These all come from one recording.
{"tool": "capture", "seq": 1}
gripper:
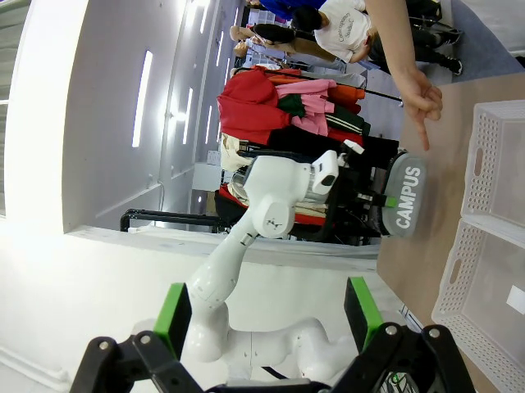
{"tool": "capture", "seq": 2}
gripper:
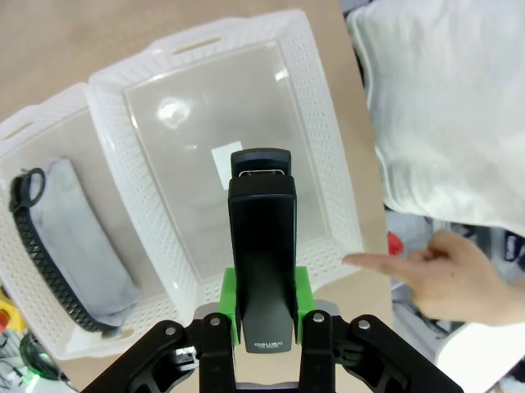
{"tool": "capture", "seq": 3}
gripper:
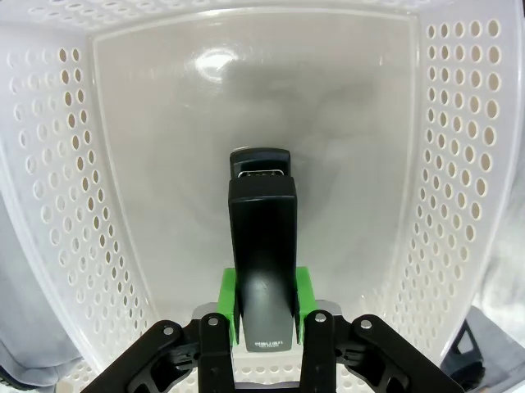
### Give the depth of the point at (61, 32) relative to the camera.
about 0.10 m

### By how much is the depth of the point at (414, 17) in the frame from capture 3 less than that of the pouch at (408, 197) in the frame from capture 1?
0.52 m

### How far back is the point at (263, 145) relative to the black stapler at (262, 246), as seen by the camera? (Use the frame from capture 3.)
about 0.04 m

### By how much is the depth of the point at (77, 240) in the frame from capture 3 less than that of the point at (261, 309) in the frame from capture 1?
1.77 m

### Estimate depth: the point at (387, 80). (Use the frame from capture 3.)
about 0.15 m

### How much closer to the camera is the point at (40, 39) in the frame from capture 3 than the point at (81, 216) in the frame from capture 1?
1.94 m

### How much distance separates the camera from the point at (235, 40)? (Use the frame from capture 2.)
about 0.27 m

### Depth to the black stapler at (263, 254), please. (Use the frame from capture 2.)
about 0.12 m

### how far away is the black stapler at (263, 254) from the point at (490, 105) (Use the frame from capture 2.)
about 0.30 m

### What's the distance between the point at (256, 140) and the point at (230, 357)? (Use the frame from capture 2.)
about 0.28 m

